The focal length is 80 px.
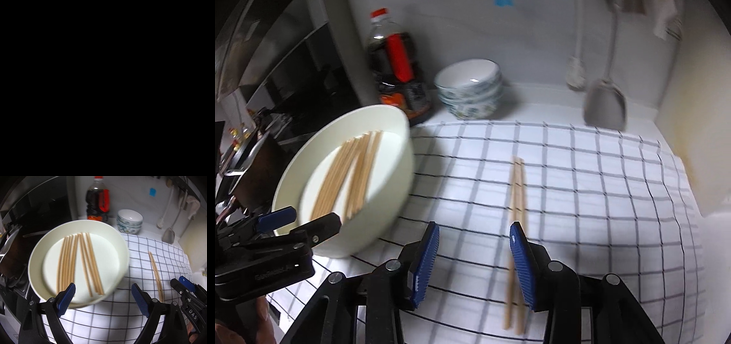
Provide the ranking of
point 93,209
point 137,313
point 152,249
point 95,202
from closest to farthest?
point 137,313 → point 95,202 → point 93,209 → point 152,249

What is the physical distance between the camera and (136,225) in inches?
10.85

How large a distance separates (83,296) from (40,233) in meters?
0.471

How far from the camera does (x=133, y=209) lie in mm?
314

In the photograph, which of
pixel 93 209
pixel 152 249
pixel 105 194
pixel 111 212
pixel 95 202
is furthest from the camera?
pixel 111 212

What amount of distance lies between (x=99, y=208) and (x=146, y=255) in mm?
263

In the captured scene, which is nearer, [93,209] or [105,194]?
[105,194]

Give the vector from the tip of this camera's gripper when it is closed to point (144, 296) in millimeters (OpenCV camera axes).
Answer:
(46, 4, -55)

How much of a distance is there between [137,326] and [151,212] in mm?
498

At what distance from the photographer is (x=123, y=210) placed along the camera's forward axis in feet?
0.998

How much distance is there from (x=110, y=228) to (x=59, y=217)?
0.264 meters

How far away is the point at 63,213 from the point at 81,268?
0.908 feet

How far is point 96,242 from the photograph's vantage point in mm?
274

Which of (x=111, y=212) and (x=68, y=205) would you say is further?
(x=111, y=212)

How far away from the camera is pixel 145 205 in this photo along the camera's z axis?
0.282 metres

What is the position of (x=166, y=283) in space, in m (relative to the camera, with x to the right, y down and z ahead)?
(0.238, 0.081, 0.222)

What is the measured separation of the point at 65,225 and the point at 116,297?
11.89 inches

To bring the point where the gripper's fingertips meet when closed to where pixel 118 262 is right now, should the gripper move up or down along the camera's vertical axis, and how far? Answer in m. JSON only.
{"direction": "up", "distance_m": 0.035}

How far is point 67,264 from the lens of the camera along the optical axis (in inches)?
8.63

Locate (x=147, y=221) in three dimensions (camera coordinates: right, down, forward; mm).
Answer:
(252, -231, 359)

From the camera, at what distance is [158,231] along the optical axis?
37.8 centimetres

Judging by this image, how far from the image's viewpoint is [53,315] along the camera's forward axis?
4.6 cm

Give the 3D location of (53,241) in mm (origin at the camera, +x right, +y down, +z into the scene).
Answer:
(-194, -81, 255)

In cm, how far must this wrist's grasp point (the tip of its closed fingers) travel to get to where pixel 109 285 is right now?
7.2

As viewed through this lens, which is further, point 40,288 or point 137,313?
point 137,313

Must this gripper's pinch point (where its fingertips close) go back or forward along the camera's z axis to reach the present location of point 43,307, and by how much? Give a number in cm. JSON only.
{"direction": "back", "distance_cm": 7.7}

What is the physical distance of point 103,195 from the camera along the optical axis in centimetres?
20.7
